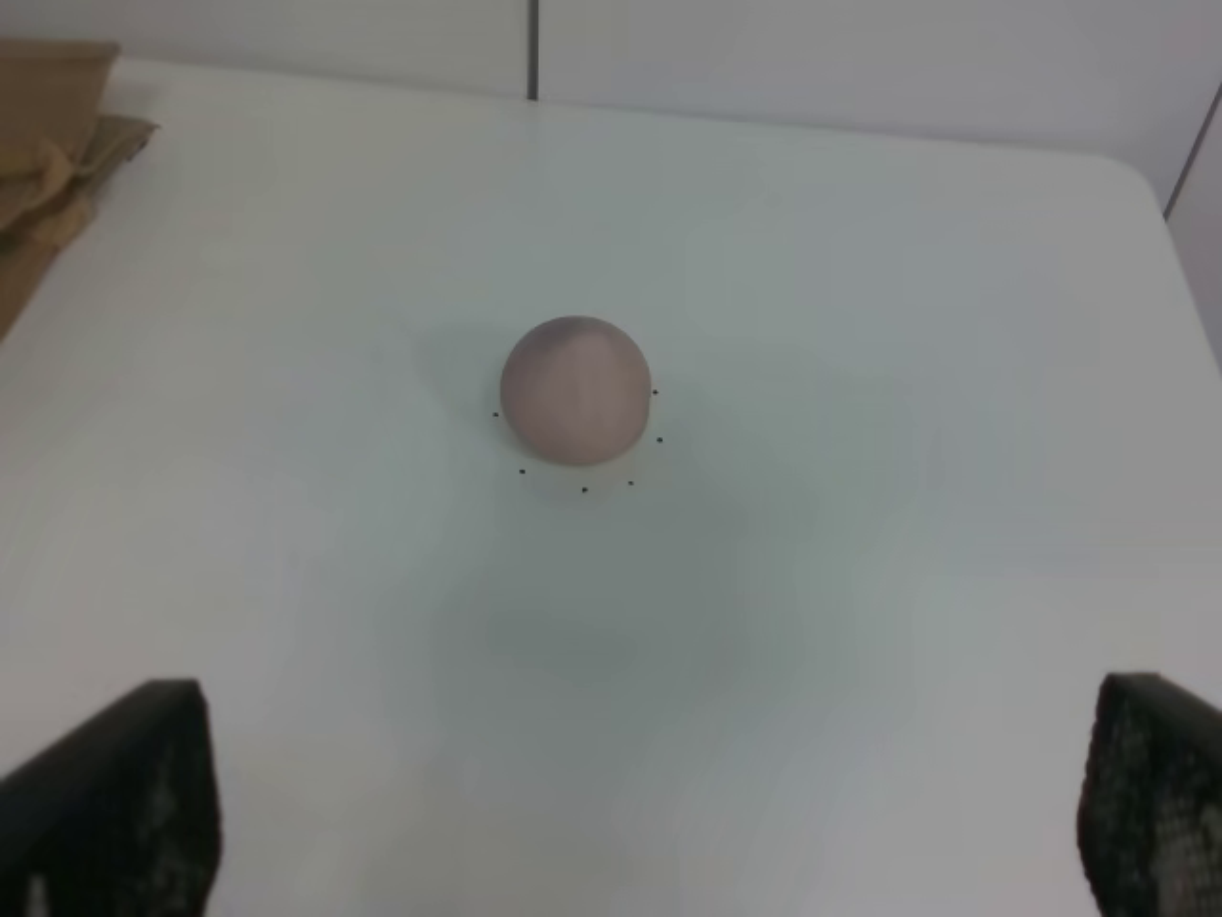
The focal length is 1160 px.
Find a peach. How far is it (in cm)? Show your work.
Position in the image: (577, 392)
Edges: (501, 390), (652, 390)
Span in the image = 652 − 501 = 151 px
True span ≈ 6.5 cm
Depth = focal length × true span / span in the image = 1160 × 6.5 / 151 = 49.9 cm
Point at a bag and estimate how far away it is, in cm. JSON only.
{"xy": [50, 134], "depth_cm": 61.6}
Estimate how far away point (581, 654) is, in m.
0.451
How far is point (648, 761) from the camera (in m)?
0.423
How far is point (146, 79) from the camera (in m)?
0.702
